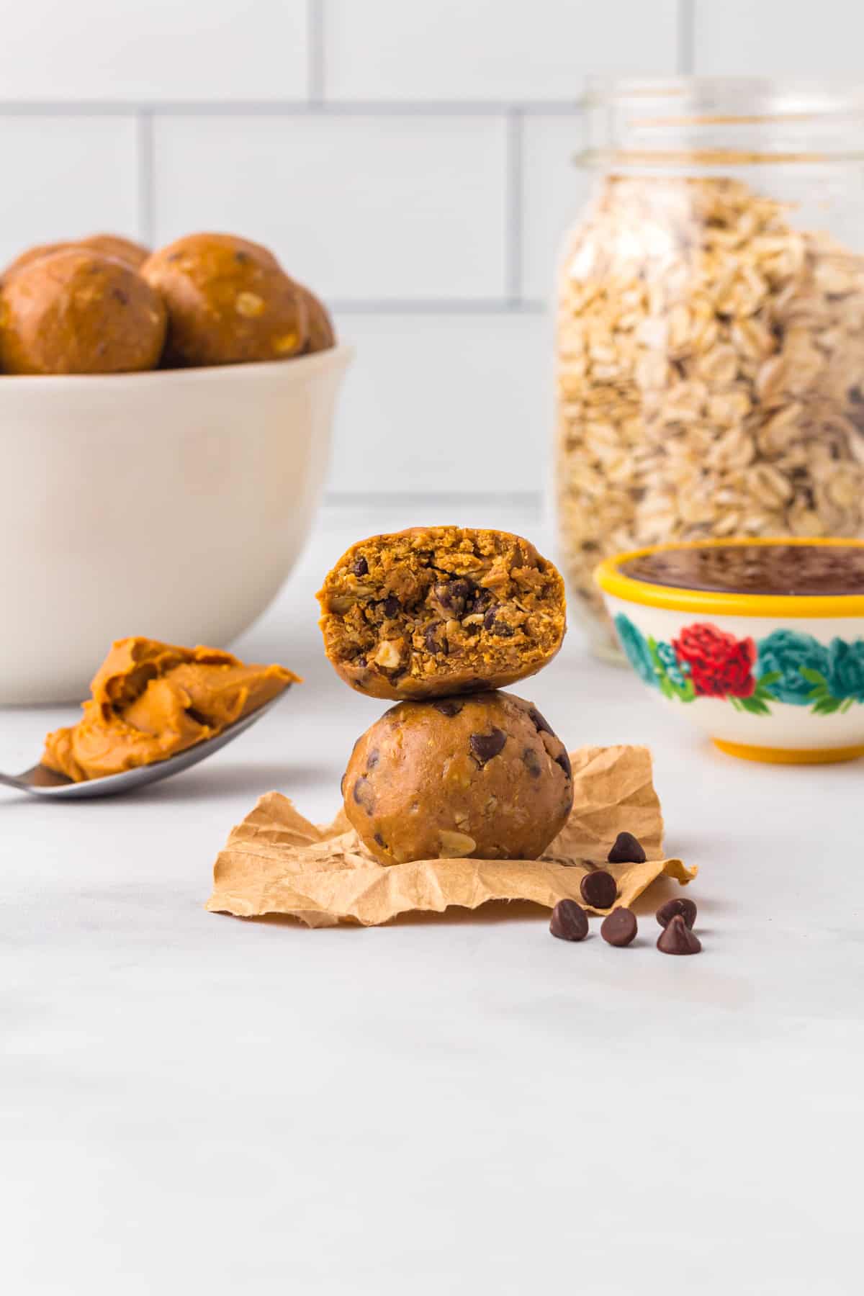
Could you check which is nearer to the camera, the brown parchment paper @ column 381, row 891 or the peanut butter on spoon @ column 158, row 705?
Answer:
The brown parchment paper.
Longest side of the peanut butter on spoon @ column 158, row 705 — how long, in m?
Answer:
0.051m.
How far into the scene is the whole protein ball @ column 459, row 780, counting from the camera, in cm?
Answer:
42.2cm.
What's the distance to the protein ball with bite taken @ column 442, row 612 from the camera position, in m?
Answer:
0.429m.
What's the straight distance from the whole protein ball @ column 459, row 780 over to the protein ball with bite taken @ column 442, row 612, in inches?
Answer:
1.2in.
